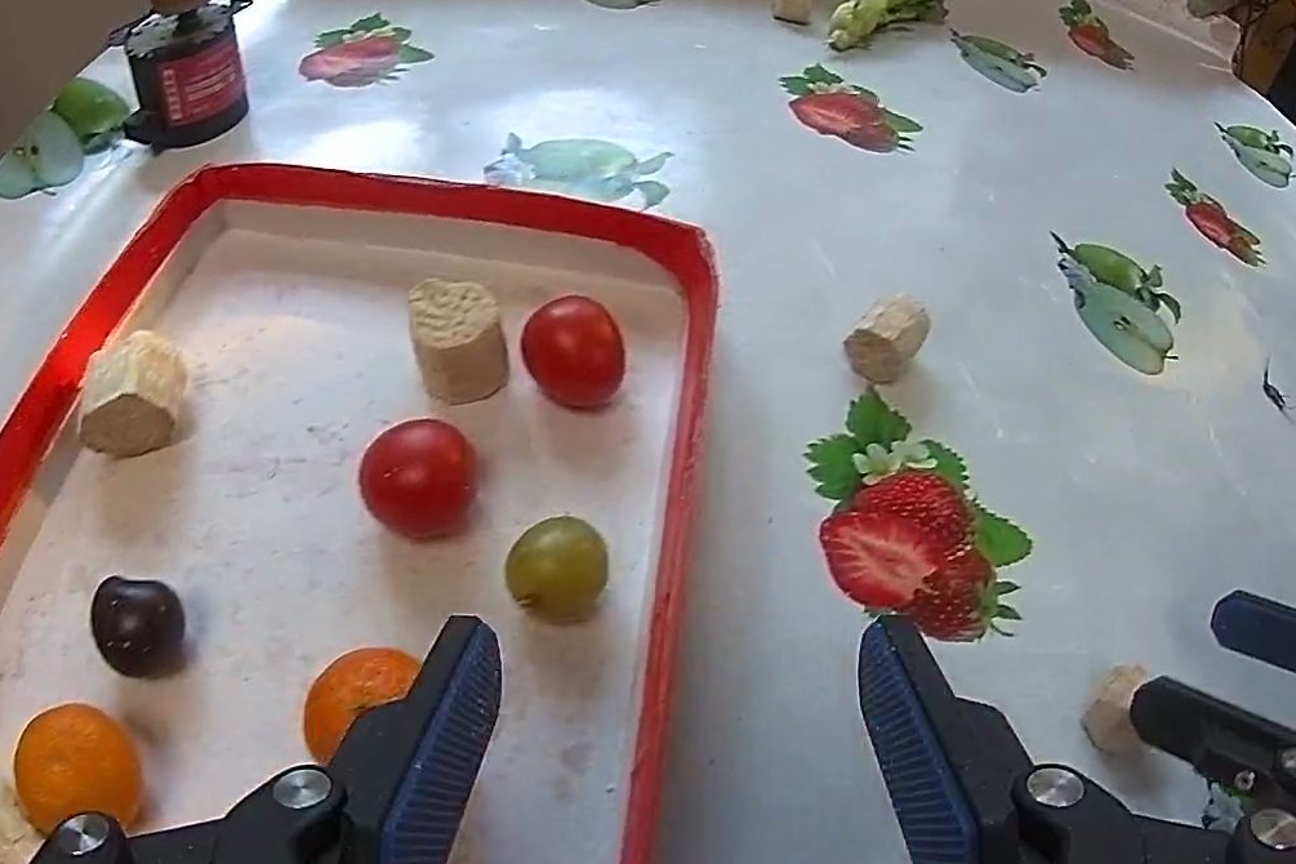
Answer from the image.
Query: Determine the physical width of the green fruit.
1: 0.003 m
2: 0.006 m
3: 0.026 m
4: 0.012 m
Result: 3
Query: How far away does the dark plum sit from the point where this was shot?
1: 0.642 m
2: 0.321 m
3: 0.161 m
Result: 3
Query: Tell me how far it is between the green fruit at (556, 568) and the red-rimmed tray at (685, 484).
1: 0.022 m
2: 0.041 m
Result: 2
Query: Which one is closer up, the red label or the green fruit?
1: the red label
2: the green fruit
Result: 2
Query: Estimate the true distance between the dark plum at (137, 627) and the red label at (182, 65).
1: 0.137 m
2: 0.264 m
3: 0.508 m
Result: 2
